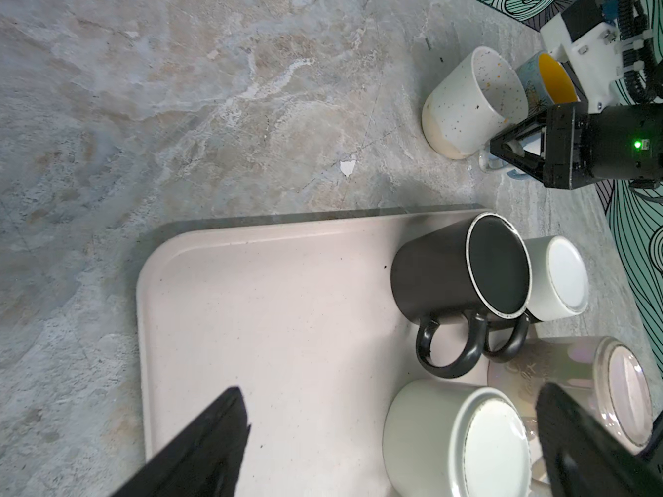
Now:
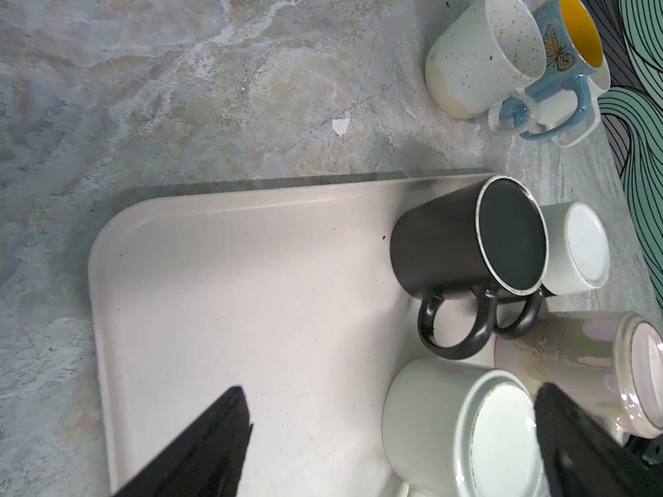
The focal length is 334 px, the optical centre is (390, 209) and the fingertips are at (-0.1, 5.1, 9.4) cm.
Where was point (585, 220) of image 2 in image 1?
[565, 252]
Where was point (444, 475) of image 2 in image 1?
[440, 484]
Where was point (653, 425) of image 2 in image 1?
[632, 442]
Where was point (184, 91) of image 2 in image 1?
[217, 139]
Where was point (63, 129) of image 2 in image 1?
[118, 172]
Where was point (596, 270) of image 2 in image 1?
[576, 297]
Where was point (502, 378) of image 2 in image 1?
[491, 395]
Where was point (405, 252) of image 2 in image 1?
[403, 280]
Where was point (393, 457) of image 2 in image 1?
[392, 472]
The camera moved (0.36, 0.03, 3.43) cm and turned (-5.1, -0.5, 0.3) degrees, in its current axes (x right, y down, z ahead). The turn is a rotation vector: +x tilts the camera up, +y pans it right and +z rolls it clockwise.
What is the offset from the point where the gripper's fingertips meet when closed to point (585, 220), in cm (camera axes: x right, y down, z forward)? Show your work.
Match in image 1: (565, 252)
Lens distortion: small
Corrected for the turn = (565, 252) rotated by (5.1, 0.5, -0.3) degrees = (568, 221)
Disparity in x = 568 - 585 = -17 px
Pixels from centre = 568 - 390 = 178 px
Depth = (focal length * move right - pixels from centre * move ahead) / disparity = (334 * 0.36 - 178 * 3.43) / (-17) = (120.24 - 610.54) / (-17) = -490.3 / (-17) = 28.8 cm
Right of the camera = (x - centre x) * depth / focal length = (585 - 390) * 28.8 / 334 = 16.8 cm
Down from the camera = (y - centre y) * depth / focal length = (220 - 209) * 28.8 / 334 = 0.9 cm
Offset = (right, down, depth) - fingertips = (16.8, 0.9, 28.8) - (-0.1, 5.1, 9.4) = (16.9, -4.2, 19.4) cm
Between the fingers? no
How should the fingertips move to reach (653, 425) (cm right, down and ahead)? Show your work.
Match in image 1: (632, 442)
Lens distortion: small
Corrected for the turn = (632, 442) rotated by (5.1, 0.5, -0.3) degrees = (624, 400)
Disparity in x = 624 - 653 = -29 px
Pixels from centre = 624 - 390 = 234 px
Depth = (focal length * move right - pixels from centre * move ahead) / disparity = (334 * 0.36 - 234 * 3.43) / (-29) = (120.24 - 802.62) / (-29) = -682.38 / (-29) = 23.5 cm
Right of the camera ~ 18.6 cm
Down from the camera ~ 14.2 cm
Offset = (right, down, depth) - fingertips = (18.6, 14.2, 23.5) - (-0.1, 5.1, 9.4) = (18.7, 9.1, 14.1) cm
Between the fingers? no
